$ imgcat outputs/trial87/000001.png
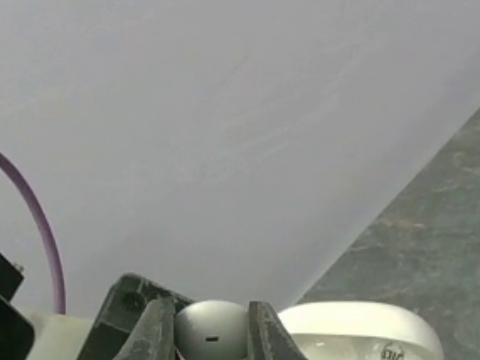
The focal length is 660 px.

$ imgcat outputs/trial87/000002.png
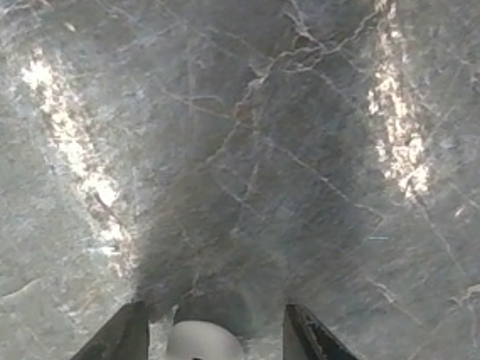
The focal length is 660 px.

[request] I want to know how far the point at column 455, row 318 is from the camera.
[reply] Around 0.149 meters.
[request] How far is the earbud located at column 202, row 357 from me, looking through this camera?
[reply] Around 0.147 meters.
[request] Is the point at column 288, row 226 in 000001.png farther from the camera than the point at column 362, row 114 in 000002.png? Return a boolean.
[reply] True
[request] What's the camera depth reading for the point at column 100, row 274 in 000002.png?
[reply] Around 0.149 meters.
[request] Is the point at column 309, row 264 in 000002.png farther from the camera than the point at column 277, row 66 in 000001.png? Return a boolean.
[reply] False
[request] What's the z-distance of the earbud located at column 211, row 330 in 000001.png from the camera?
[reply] Around 0.145 meters.
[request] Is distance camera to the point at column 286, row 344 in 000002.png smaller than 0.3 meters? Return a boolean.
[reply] True
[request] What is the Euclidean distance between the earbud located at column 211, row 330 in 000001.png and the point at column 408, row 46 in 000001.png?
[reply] Around 0.700 meters.
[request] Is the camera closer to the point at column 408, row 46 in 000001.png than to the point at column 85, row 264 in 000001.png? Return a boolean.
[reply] False
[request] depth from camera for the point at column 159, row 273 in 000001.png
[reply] Around 0.712 meters.
